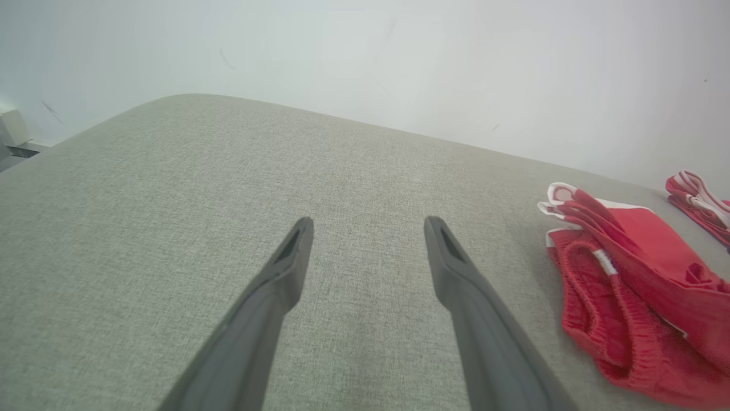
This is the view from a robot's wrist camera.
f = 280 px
is the spot at (378, 373) nearer to camera compared to the spot at (475, 196) -> yes
Check which of the spot at (256, 294) and the spot at (519, 235) is farther from the camera. -> The spot at (519, 235), it's more distant.
Between the spot at (508, 27) and the spot at (357, 378), what's closest to the camera? -> The spot at (357, 378) is nearer.
In this image, is the spot at (341, 310) over 400 mm away from the camera? -> no
If you measured straight from the spot at (519, 235) to the spot at (475, 196) with a ruler, what would you get? Give it in mm. -> About 61 mm apart.
